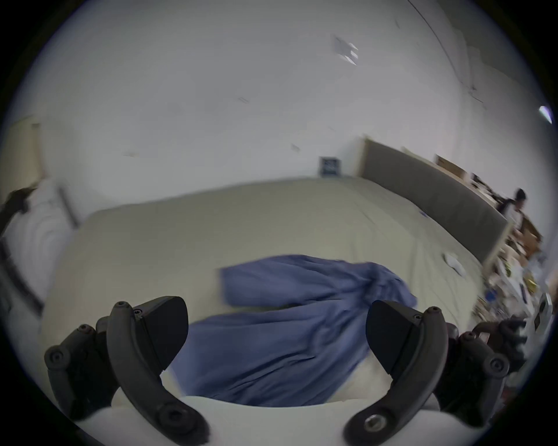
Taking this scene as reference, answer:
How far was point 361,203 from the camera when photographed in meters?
0.84

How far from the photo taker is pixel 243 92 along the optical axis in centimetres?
66.2

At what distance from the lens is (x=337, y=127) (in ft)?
3.21

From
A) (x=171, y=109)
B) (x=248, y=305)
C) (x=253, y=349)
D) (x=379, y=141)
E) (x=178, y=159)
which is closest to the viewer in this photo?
(x=253, y=349)

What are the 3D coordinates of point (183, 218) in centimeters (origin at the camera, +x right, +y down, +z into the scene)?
(-41.8, -2.4, 64.6)

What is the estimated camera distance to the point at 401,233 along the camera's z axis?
2.062ft

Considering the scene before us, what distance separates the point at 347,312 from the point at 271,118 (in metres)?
0.95

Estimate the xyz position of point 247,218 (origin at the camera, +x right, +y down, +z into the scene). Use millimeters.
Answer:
(-129, -23, 667)

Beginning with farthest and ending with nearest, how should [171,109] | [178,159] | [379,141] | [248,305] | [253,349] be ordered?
[379,141] > [178,159] > [171,109] > [248,305] > [253,349]

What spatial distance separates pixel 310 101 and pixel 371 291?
3.366 ft

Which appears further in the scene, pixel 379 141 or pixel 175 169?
pixel 379 141

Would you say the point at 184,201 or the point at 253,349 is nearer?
the point at 253,349

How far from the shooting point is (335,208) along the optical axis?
0.77 m

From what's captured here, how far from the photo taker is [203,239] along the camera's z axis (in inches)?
21.48

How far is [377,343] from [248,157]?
3.154 ft

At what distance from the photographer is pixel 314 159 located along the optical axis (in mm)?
1057

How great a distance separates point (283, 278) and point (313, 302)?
0.334ft

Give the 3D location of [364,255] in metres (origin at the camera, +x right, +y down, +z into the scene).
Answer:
(0.299, 0.113, 0.520)

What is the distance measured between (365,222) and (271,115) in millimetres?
748

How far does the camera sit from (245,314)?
1.107 feet

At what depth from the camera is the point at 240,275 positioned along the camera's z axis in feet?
1.38

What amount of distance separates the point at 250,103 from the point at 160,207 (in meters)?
0.72

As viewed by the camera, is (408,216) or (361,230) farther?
(408,216)
